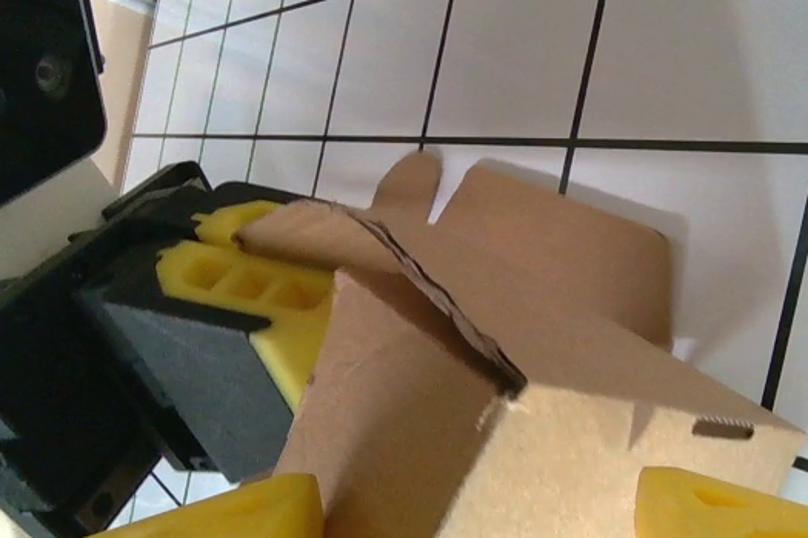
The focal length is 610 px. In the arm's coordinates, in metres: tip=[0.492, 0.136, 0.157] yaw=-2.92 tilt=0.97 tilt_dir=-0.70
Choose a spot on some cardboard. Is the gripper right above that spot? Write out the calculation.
Cardboard: pixel (484, 417)
Spot straight below the gripper: (477, 502)
Error right in the picture ≈ 0.013 m
Error up in the picture ≈ 0.012 m
Picture right, in the arm's axes = (cos(yaw), sin(yaw)) = (cos(-2.92), sin(-2.92)) = (-0.976, -0.220)
Picture up, in the arm's axes = (-sin(yaw), cos(yaw)) = (0.220, -0.976)
Move = error right × picture right + error up × picture up = 0.013 × (-0.976, -0.220) + 0.012 × (0.220, -0.976) = (-0.010, -0.015) m
New position = tip + move = (0.492, 0.136) + (-0.010, -0.015) = (0.482, 0.121) m
Distance to move = √((-0.010)² + (-0.015)²) = 0.018 m
Lined up (within 0.02 m)? 0.018 < 0.02, so yes
